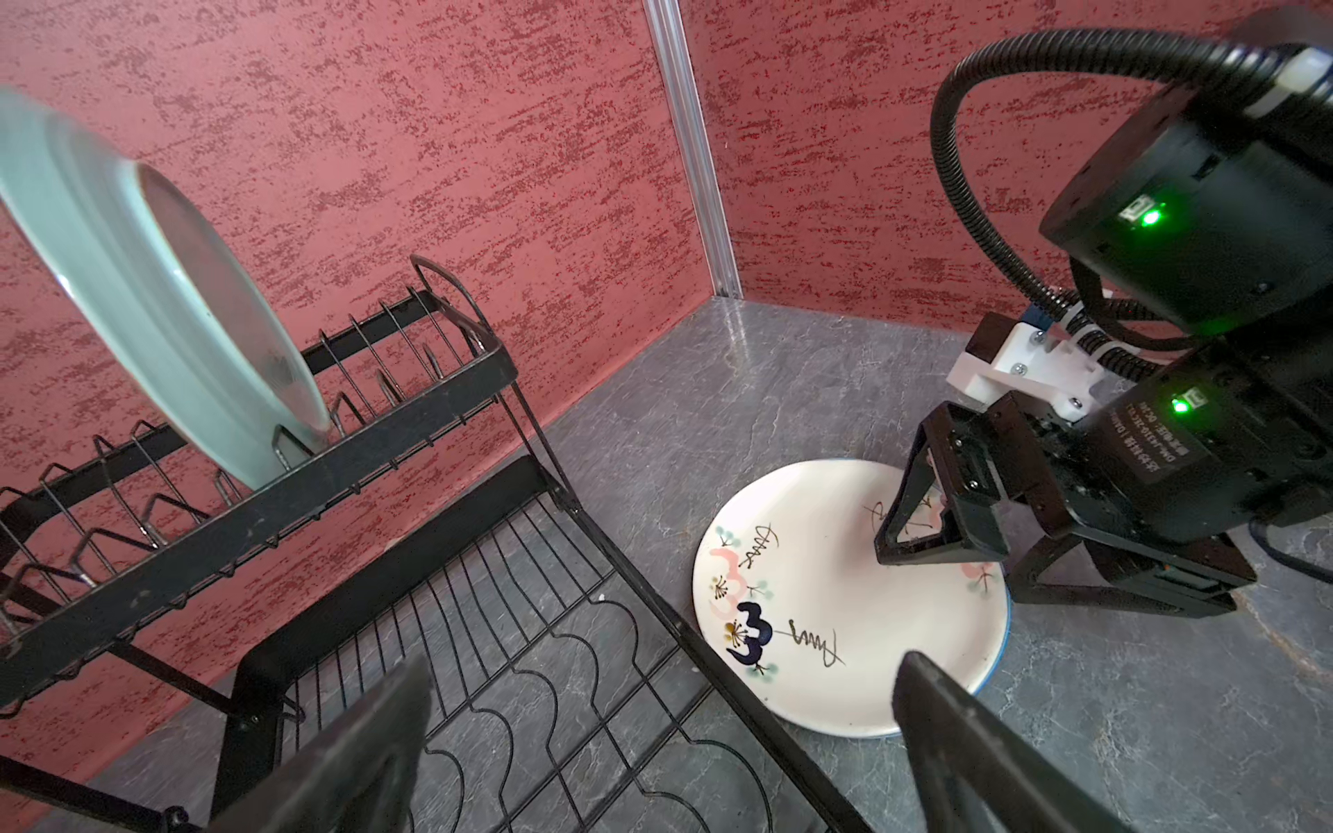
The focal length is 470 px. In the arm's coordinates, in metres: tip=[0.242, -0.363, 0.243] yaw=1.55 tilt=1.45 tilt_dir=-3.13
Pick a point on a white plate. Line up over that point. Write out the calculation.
White plate: pixel (789, 570)
Going straight down, the gripper lands: below the picture
Error right in the picture ≈ 0.039 m
Error up in the picture ≈ 0.179 m
Picture right, in the arm's axes = (cos(yaw), sin(yaw)) = (cos(1.55), sin(1.55)) = (0.021, 1.000)
Picture up, in the arm's axes = (-sin(yaw), cos(yaw)) = (-1.000, 0.021)
Move = error right · picture right + error up · picture up = 0.039 · (0.021, 1.000) + 0.179 · (-1.000, 0.021) = (-0.178, 0.043) m
New position = tip + move = (0.242, -0.363) + (-0.178, 0.043) = (0.064, -0.320) m
Distance to move = √((-0.178)² + 0.043²) = 0.183 m
Lined up before moving (within 0.02 m)? 0.183 ≥ 0.02, so no
